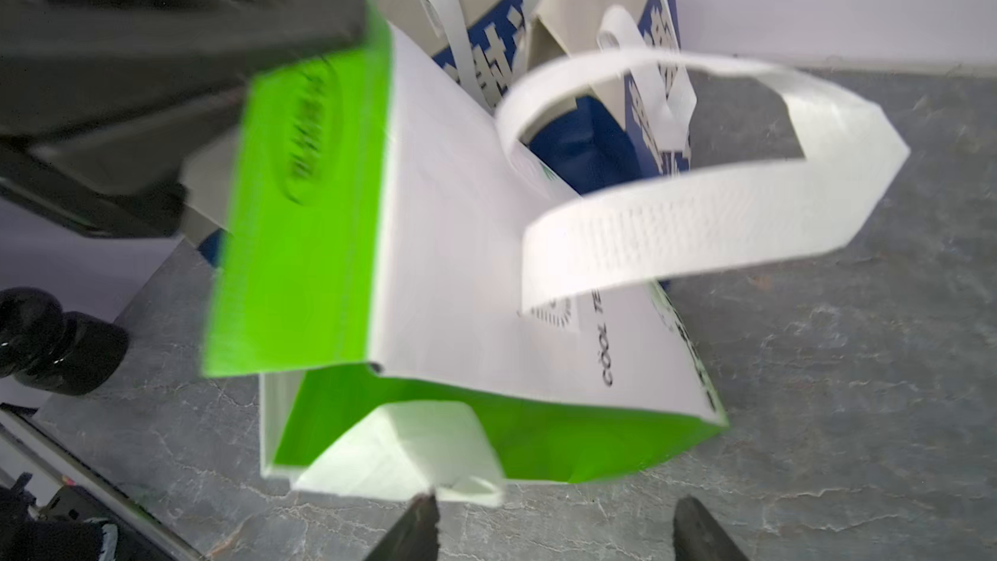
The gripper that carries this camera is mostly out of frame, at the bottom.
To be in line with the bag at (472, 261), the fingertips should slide 1 inch left.
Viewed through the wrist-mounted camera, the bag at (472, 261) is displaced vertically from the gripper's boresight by 2 inches up.
